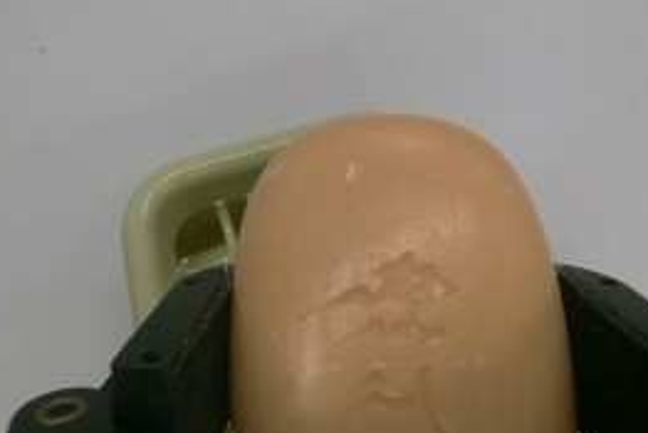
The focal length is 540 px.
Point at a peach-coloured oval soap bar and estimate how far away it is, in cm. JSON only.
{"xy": [404, 421], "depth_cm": 7.3}
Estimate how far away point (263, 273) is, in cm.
8.3
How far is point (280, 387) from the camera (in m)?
0.077
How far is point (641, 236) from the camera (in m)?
0.166
